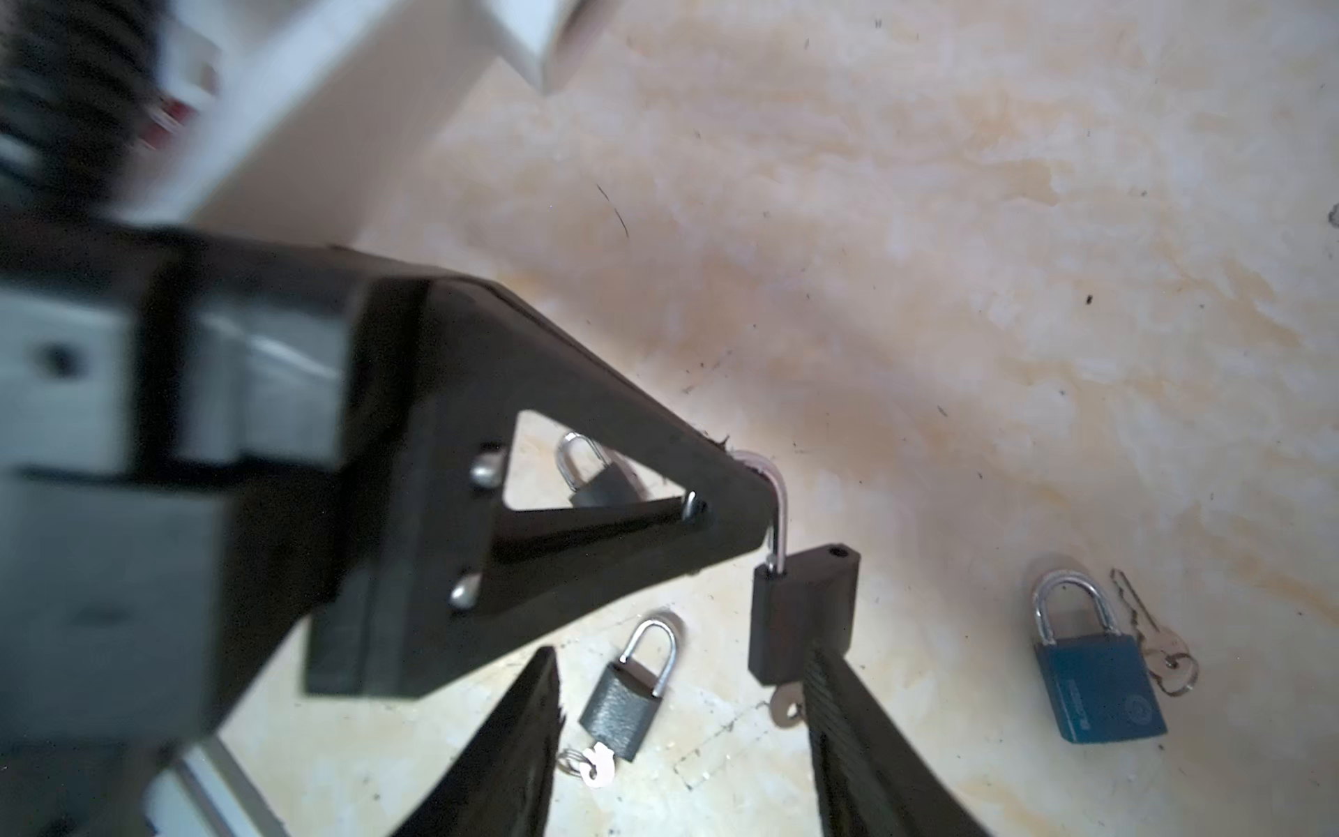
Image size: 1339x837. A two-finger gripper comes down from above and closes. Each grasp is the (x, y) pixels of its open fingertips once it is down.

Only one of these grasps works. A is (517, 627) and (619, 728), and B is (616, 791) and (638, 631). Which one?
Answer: B

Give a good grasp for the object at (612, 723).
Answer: [[581, 671], [674, 737]]

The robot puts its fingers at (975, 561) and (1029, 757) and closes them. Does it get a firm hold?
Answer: No

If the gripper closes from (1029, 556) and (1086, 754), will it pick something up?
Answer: Yes

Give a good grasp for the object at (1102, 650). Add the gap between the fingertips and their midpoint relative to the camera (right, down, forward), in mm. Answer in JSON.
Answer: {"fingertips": [[1008, 652], [1152, 640]], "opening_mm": 59, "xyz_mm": [177, 99, 207]}

